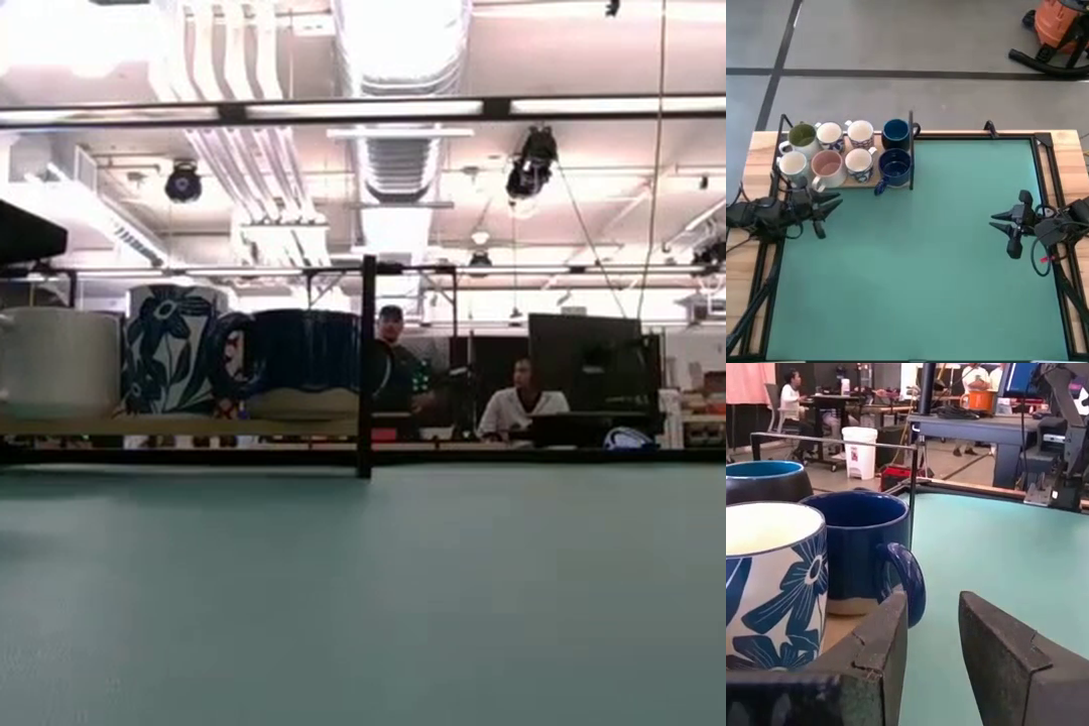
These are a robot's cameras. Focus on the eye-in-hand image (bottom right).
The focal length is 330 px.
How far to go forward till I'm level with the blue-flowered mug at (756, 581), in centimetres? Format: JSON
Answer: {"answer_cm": 5.3}
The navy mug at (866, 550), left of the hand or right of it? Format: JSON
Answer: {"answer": "left"}
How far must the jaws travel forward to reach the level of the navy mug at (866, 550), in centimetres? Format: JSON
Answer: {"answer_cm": 15.0}
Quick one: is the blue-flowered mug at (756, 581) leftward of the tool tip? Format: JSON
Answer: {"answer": true}
